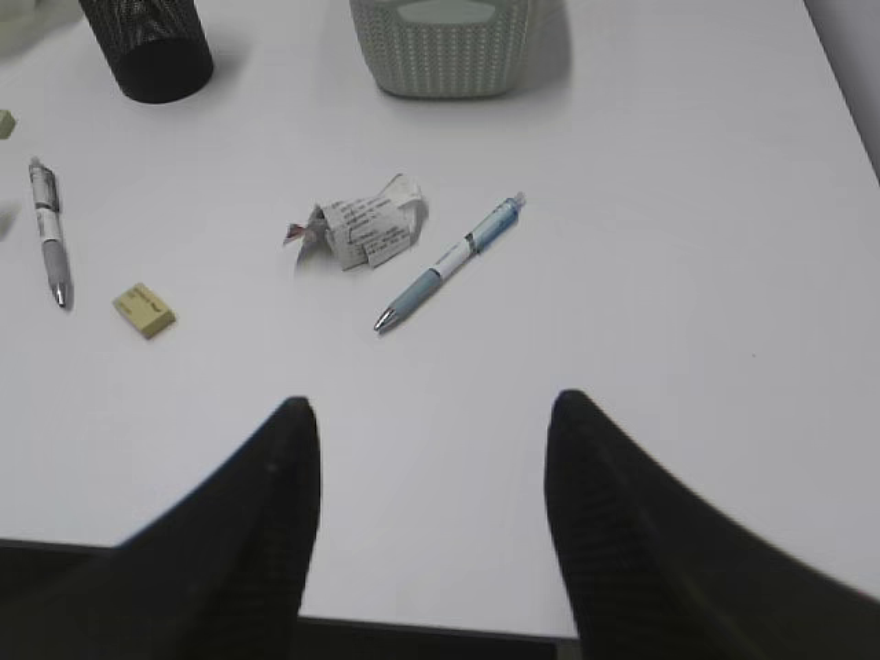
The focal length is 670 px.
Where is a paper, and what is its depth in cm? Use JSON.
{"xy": [367, 230], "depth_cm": 41.8}
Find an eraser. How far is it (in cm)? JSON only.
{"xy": [142, 308], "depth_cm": 40.5}
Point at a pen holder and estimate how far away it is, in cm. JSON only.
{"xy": [151, 40], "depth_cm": 49.8}
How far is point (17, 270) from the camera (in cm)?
43.8
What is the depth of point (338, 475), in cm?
35.4
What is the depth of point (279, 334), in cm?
40.5
